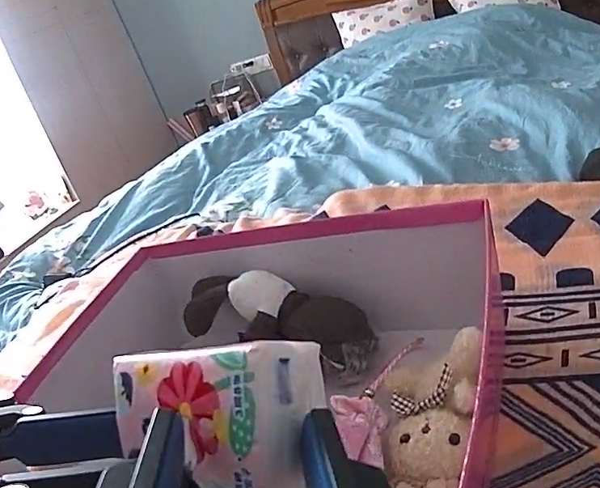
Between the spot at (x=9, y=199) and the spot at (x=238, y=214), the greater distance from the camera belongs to the spot at (x=9, y=199).
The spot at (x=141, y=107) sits 2.79 meters from the camera.
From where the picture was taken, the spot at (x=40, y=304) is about 0.85 meters away.
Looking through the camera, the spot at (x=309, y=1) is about 2.09 meters away.
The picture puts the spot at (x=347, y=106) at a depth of 1.34 meters.
